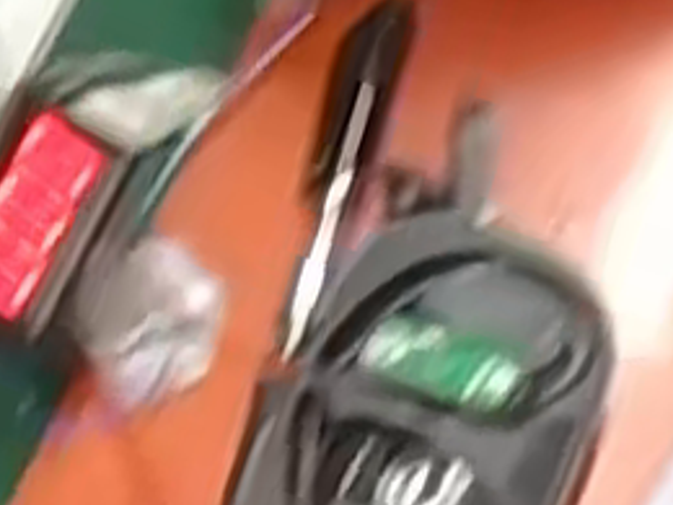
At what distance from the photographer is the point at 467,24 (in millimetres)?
396

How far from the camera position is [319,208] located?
37.6cm

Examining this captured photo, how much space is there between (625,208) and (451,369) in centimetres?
8.1

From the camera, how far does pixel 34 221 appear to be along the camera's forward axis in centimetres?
34.2

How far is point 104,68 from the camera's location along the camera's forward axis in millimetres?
404

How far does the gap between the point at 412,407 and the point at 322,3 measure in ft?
0.350

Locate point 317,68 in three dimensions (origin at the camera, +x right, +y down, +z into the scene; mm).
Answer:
(-4, -42, 396)

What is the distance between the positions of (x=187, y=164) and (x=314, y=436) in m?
0.087

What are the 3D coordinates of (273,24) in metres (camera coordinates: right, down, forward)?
(-0.015, -0.052, 0.402)

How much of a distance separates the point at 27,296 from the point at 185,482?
0.056 metres

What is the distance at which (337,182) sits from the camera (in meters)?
0.378

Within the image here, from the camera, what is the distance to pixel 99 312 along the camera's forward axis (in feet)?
1.201

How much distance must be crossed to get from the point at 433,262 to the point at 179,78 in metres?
0.088

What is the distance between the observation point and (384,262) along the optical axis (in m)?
0.351

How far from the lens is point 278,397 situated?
342mm

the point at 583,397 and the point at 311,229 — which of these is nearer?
the point at 583,397

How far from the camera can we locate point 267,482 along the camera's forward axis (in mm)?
341

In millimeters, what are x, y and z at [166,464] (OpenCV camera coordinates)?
(-36, 45, 366)

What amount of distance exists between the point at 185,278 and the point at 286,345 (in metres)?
0.026

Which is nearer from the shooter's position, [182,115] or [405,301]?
[405,301]
